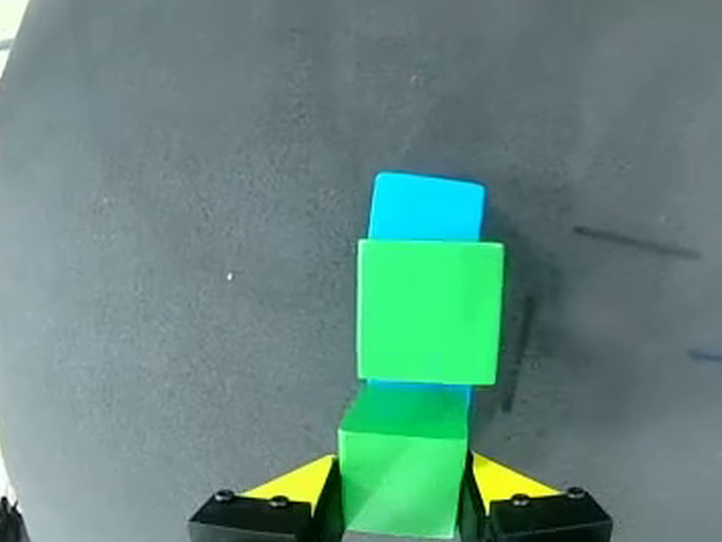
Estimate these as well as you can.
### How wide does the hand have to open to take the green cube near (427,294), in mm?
28

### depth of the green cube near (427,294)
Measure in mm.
84

